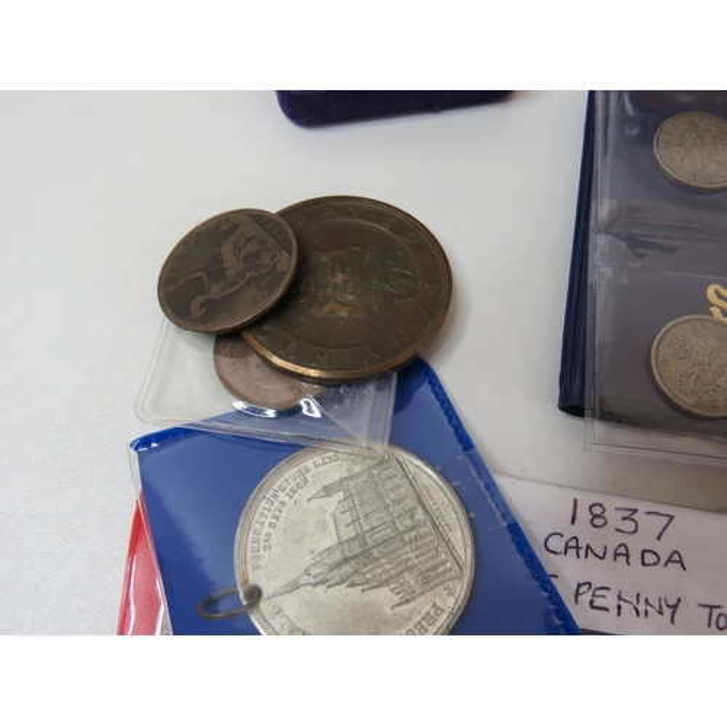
Prompt: Before I do anything, I need to know how wide the bronze coin at <355, 292> is.
Response: ~0.043 meters

Prompt: Tell me if the tarnished silver coin at <354, 547> would slide into a 0.11 meters opening without touching the sides. Reply YES or NO.
Response: YES

Prompt: Estimate the distance from the camera to the tarnished silver coin at <354, 547>.
Response: ~0.170 meters

Prompt: What length does the plastic coin holder pocket at <234, 416> have?
Response: ~0.052 meters

Prompt: Between the purple velvet box at <372, 105> and the plastic coin holder pocket at <234, 416>, what's the distance?
Response: ~0.097 meters

